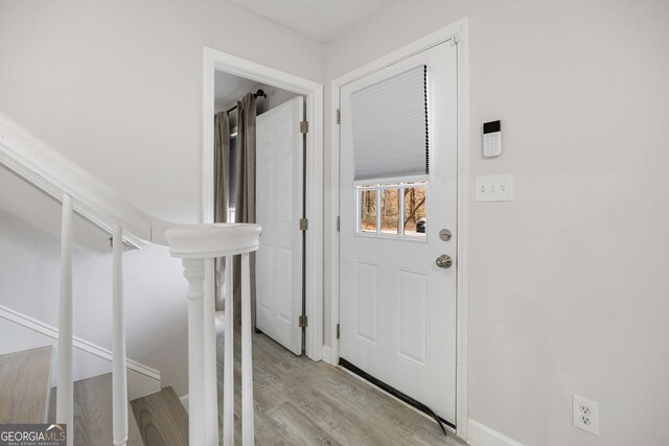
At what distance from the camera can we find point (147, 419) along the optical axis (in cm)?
140

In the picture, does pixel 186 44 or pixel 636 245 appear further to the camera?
pixel 186 44

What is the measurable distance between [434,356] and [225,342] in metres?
1.41

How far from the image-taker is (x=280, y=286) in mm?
2760

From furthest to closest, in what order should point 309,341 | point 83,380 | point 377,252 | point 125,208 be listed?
1. point 309,341
2. point 377,252
3. point 83,380
4. point 125,208

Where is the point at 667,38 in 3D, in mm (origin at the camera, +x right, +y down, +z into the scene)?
(1131, -629, 1114)

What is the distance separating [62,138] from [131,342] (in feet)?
3.39

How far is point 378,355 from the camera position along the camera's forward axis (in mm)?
2125

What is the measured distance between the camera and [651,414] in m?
1.17

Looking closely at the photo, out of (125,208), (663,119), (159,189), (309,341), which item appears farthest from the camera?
(309,341)

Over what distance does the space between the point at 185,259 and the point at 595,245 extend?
145 centimetres

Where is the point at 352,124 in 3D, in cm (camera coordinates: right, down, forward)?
(12, -67, 223)

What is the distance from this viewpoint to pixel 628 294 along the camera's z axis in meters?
1.21

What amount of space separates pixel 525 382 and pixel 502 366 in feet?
0.35

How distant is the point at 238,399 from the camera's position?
6.47ft

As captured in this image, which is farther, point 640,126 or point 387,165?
point 387,165

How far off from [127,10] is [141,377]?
185 centimetres

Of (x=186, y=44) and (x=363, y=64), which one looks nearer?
(x=186, y=44)

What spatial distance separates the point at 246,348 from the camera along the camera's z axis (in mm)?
770

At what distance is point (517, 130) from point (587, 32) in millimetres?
411

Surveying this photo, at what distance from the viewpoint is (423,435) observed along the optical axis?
1.69 meters

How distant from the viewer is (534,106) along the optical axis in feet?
4.64

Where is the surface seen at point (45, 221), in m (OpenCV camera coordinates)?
(-1.28, 0.00, 1.45)
